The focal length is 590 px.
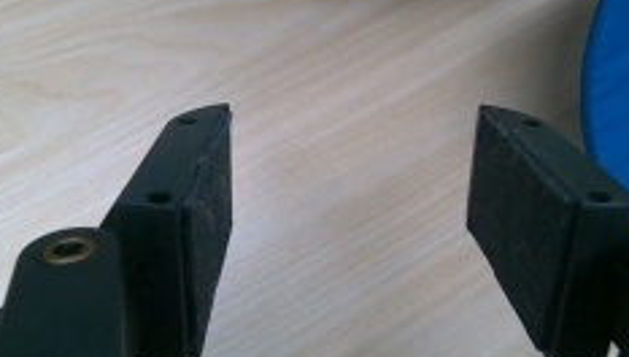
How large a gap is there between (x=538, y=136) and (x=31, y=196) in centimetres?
13.6

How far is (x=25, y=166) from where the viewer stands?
0.559ft

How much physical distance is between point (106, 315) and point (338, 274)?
0.104 metres

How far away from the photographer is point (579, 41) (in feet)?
0.712

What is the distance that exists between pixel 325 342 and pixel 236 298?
0.085ft

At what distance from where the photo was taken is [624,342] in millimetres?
77

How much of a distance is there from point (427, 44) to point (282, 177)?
7.7cm

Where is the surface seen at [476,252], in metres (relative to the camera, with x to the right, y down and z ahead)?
(0.046, 0.021, 0.168)

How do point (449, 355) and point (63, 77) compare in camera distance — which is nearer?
point (449, 355)

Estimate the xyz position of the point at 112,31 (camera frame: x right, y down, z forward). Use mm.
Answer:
(-70, -51, 200)

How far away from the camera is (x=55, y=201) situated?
0.166 metres

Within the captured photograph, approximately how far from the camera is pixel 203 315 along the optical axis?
0.087 m

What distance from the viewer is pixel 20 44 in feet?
0.633

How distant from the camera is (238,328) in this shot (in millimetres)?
152

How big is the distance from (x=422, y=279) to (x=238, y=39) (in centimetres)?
10.3

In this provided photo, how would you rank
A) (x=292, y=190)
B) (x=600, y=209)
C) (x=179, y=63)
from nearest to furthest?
(x=600, y=209) < (x=292, y=190) < (x=179, y=63)

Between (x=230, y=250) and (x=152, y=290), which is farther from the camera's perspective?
(x=230, y=250)

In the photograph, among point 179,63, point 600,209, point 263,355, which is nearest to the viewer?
point 600,209

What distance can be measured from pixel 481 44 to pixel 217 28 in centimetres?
9.5

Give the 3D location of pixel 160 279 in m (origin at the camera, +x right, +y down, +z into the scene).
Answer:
(-0.021, 0.014, 0.080)

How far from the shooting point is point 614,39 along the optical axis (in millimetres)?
180

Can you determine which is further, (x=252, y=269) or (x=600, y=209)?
(x=252, y=269)

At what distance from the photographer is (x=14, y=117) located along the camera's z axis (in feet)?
0.586
